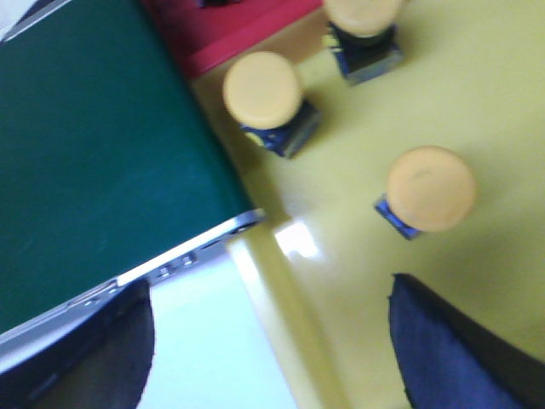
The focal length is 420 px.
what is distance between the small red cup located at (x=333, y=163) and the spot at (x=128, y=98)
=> I don't see the small red cup anywhere in the frame.
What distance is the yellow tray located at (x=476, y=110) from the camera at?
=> Somewhere near 10.1 inches.
